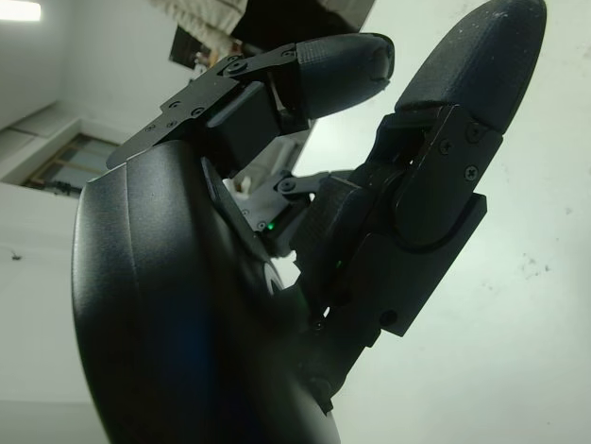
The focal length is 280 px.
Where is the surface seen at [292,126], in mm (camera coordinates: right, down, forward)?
(-1, -37, 107)

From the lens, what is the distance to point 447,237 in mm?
80

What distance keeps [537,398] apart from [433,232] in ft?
0.606

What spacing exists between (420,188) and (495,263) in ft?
0.618

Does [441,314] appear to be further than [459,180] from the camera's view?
Yes

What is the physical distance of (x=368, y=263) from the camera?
7.5 cm

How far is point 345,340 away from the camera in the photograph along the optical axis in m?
0.079

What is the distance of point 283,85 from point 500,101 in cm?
6.6

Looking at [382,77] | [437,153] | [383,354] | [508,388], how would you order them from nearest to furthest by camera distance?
[437,153] < [382,77] < [508,388] < [383,354]

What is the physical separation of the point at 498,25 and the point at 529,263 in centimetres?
18.1

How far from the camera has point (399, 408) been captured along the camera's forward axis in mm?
258

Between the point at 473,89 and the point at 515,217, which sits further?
the point at 515,217

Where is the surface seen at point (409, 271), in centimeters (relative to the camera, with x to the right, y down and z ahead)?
(3.1, 1.4, 7.9)

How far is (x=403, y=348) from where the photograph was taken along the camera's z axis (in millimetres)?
267

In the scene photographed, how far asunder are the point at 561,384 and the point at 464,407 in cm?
6.9

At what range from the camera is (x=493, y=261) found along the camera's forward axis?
0.216m

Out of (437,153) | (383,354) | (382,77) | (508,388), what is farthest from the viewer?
(383,354)

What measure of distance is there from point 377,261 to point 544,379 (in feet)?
0.617

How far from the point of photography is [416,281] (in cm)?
8.0

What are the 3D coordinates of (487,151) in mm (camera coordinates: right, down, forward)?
(52, -19, 77)

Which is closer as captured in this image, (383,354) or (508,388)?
(508,388)

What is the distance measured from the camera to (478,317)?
21.7cm

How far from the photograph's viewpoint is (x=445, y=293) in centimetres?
24.2
